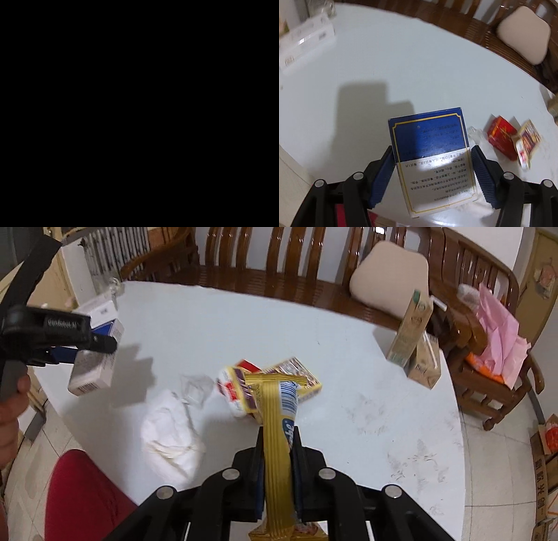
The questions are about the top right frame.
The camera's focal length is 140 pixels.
Prompt: The round white table at column 411, row 66 closer than 69 centimetres to the lens? Yes or no?
Response: Yes

Prompt: The spot at pixel column 505, row 114 closer than 70 centimetres to the lens? Yes or no?
Response: Yes

Prompt: The spot at pixel column 447, row 126 closer than 4.6 centimetres to the lens? Yes or no?
Response: No

Prompt: The spot at pixel column 496, row 71 closer than 60 centimetres to the lens? Yes or no?
Response: Yes

